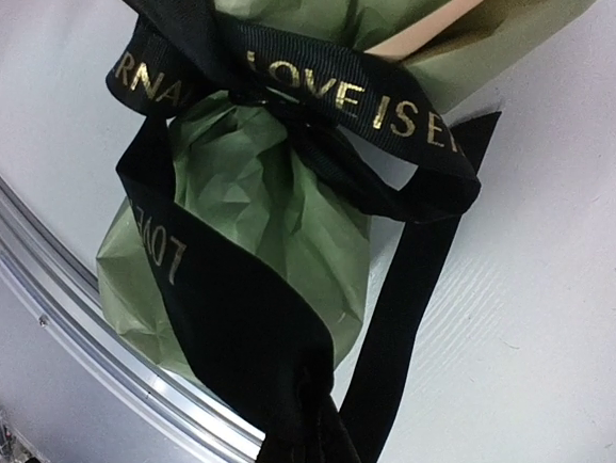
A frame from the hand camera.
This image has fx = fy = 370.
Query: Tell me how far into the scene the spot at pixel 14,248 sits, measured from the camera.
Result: Looking through the camera, the spot at pixel 14,248 is about 262mm away.
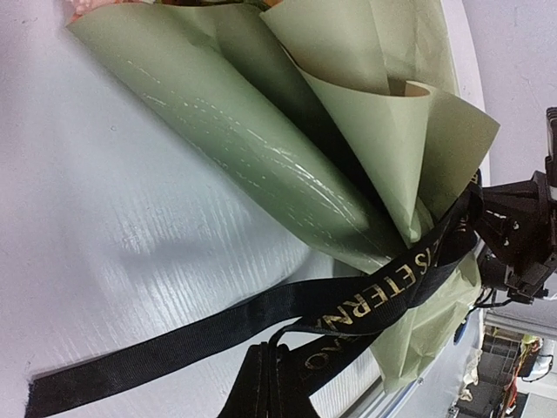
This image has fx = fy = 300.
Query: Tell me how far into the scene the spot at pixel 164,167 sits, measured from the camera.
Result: Looking through the camera, the spot at pixel 164,167 is about 131mm away.
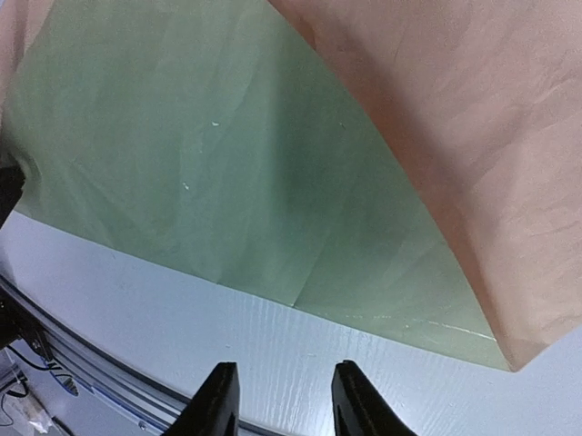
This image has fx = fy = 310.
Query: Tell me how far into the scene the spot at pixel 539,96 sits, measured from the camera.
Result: Looking through the camera, the spot at pixel 539,96 is about 103mm away.
